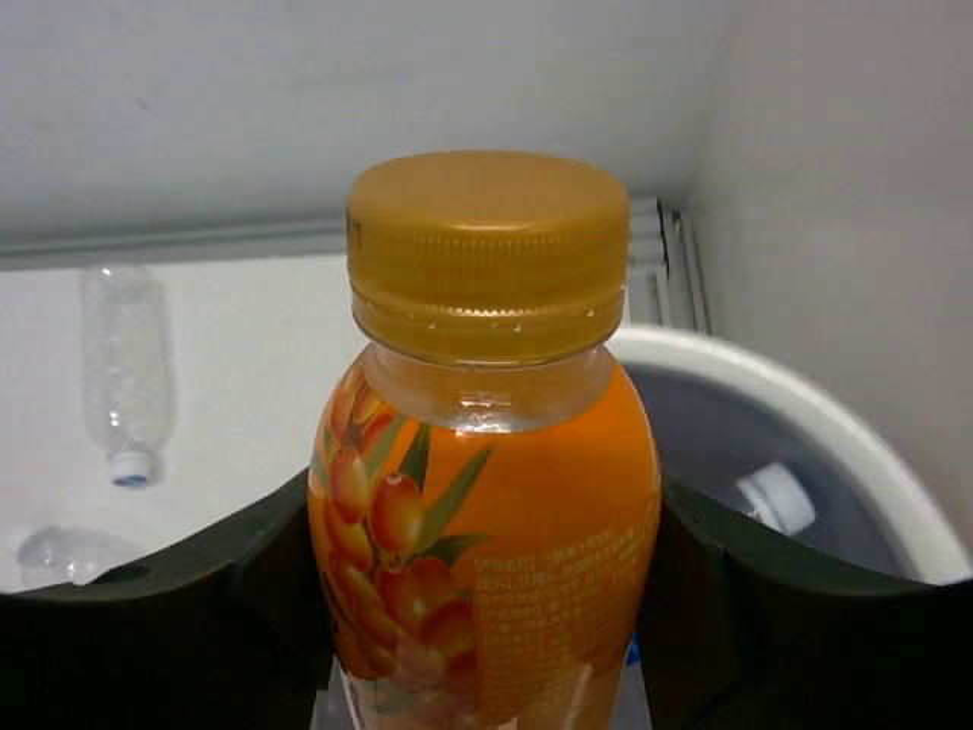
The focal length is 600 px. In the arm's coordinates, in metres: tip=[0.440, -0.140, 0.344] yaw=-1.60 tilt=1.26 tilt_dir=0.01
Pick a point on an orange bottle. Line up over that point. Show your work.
Orange bottle: pixel (484, 495)
Going straight down, the gripper lands at: (486, 459)
Gap right in the picture ≈ 0.008 m
Gap up in the picture ≈ -0.022 m
Picture right, in the arm's axes = (cos(yaw), sin(yaw)) = (cos(-1.60), sin(-1.60)) = (-0.029, -1.000)
Picture up, in the arm's axes = (-sin(yaw), cos(yaw)) = (1.000, -0.029)
Move = gap right × picture right + gap up × picture up = 0.008 × (-0.029, -1.000) + (-0.022) × (1.000, -0.029) = (-0.022, -0.007) m
Target = tip + move = (0.440, -0.140) + (-0.022, -0.007) = (0.418, -0.147) m
Length of the move = √((-0.022)² + (-0.007)²) = 0.023 m
Lined up before moving (within 0.02 m)? 0.023 ≥ 0.02, so no
